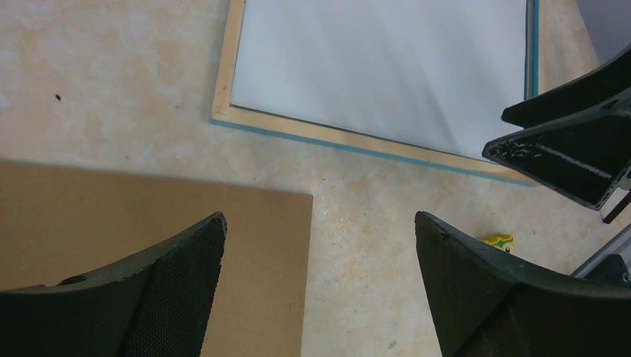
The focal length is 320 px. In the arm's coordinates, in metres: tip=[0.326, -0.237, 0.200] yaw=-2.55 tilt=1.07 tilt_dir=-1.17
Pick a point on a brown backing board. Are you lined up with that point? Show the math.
Brown backing board: at (82, 217)
Where the gripper would land if lowered straight down: (260, 227)
Offset right in the image ≈ -0.150 m
Offset up in the image ≈ 0.007 m
Image right, in the arm's axes = (cos(yaw), sin(yaw)) = (cos(-2.55), sin(-2.55)) = (-0.830, -0.558)
Image up, in the arm's axes = (-sin(yaw), cos(yaw)) = (0.558, -0.830)
Move = offset right * image right + offset up * image up = -0.150 * (-0.830, -0.558) + 0.007 * (0.558, -0.830) = (0.128, 0.078) m
New position = tip + move = (0.326, -0.237) + (0.128, 0.078) = (0.454, -0.159) m
Length of the move = sqrt(0.128^2 + 0.078^2) = 0.150 m
Lined up (within 0.02 m)? 0.150 >= 0.02, so no
